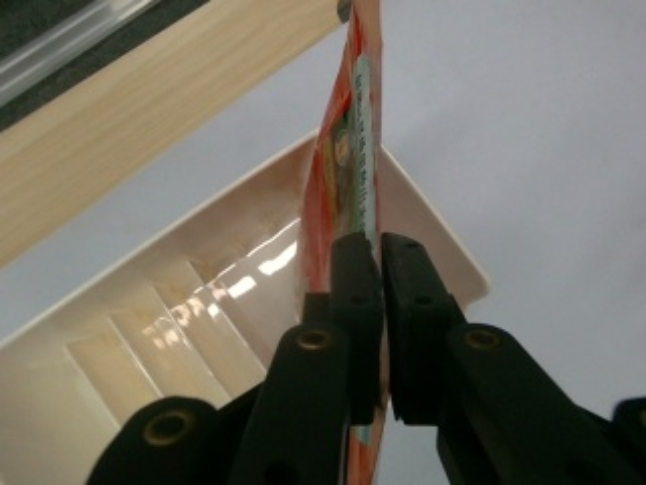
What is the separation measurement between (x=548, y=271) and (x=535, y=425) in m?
0.300

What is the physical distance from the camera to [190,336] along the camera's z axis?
287 millimetres

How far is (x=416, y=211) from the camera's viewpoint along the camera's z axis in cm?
24.5

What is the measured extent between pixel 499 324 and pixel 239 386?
0.185 metres

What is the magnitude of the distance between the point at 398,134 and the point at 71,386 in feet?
0.904

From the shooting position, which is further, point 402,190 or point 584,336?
point 584,336

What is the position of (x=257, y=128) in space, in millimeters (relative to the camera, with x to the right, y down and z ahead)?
(-48, -83, 321)

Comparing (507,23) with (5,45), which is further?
(5,45)

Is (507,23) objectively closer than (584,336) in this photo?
No

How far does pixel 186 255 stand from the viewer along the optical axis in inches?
9.71

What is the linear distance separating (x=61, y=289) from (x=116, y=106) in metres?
0.145

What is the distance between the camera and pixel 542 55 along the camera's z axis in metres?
0.350

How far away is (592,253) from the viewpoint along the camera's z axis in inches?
12.72

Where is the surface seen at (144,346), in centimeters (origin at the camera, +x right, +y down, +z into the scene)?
(-11.4, 6.7, 28.1)

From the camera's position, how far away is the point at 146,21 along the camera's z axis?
1069mm

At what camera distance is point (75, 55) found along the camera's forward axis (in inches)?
40.81

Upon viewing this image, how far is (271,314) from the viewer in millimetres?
294
